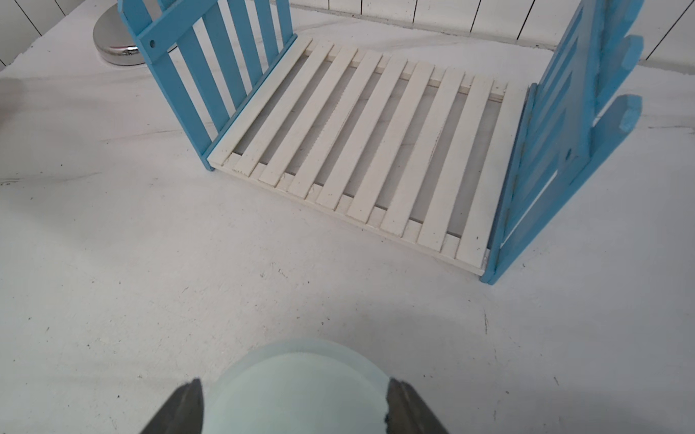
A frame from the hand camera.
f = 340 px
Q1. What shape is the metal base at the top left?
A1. Round and disc-like.

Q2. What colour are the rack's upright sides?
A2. The upright sides are blue.

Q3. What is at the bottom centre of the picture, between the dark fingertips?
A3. It is a pale, greenish-white object with a rounded top edge.

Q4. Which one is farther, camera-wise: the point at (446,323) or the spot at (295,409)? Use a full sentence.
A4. Given the point at (446,323) and the spot at (295,409), the farther one from the lens is the point at (446,323).

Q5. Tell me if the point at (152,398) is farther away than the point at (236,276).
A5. No

